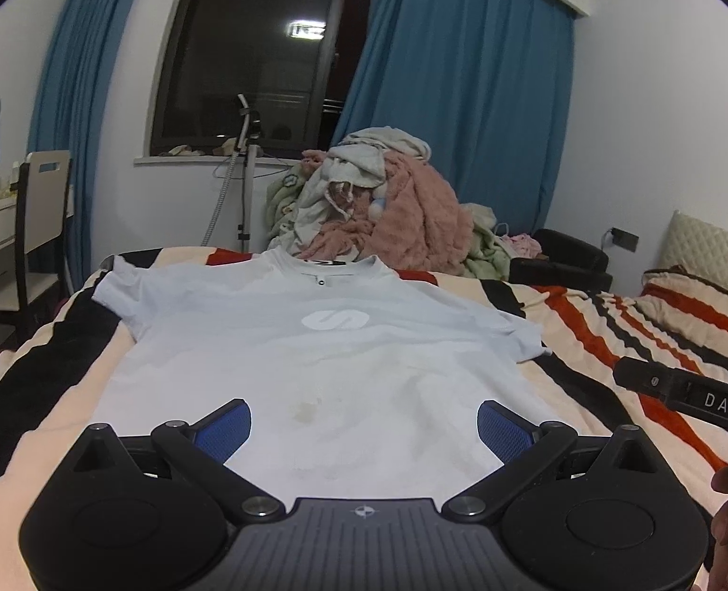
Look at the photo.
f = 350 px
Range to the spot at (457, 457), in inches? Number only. 12
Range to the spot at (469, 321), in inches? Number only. 25
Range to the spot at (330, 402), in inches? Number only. 14
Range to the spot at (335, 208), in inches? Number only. 53
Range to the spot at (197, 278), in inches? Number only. 22
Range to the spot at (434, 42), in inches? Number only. 60
